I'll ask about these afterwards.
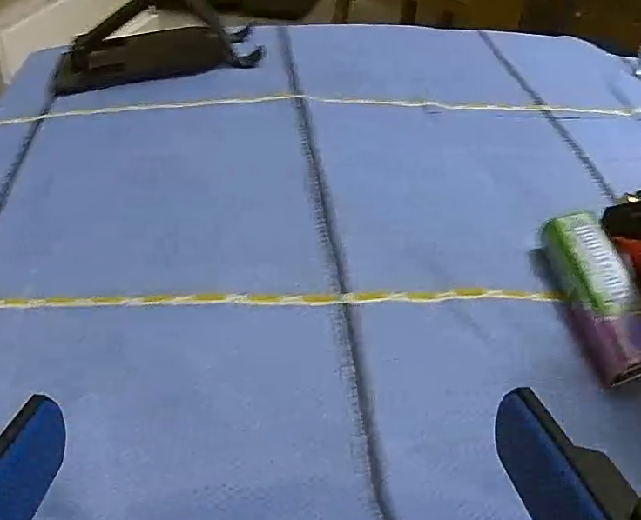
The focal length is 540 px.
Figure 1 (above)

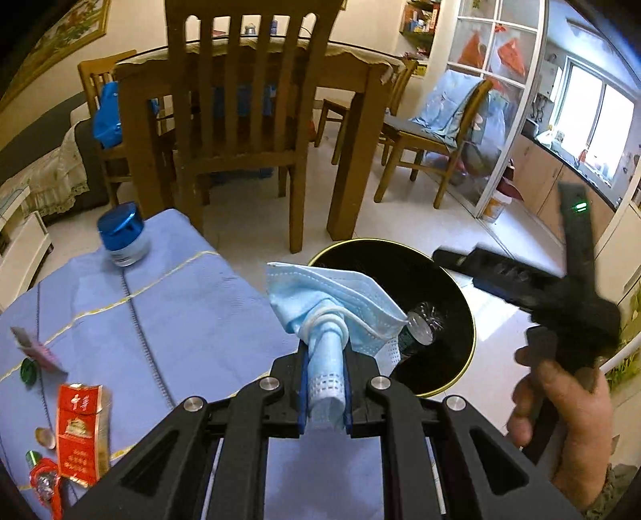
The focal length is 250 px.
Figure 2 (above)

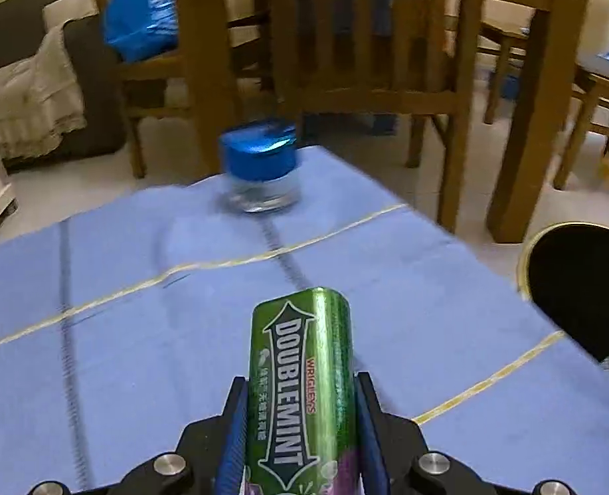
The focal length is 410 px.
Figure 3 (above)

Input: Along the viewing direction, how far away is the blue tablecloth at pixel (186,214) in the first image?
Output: Approximately 245 mm
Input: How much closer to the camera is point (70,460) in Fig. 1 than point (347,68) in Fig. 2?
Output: 353 mm
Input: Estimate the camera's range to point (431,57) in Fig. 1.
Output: Approximately 385 mm
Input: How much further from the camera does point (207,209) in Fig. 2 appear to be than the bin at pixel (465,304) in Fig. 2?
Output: Approximately 775 mm
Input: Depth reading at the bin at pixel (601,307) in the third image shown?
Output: Approximately 391 mm
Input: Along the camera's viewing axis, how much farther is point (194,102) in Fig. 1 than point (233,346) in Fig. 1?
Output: Approximately 124 mm
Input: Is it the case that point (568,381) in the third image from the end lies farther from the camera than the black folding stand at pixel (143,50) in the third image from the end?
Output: No
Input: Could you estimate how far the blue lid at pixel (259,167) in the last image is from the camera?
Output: Approximately 311 mm
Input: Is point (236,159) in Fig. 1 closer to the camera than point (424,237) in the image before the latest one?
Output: Yes
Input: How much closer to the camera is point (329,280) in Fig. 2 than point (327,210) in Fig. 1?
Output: 125 mm
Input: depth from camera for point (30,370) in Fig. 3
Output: Approximately 218 mm
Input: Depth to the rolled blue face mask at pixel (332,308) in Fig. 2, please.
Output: Approximately 113 mm
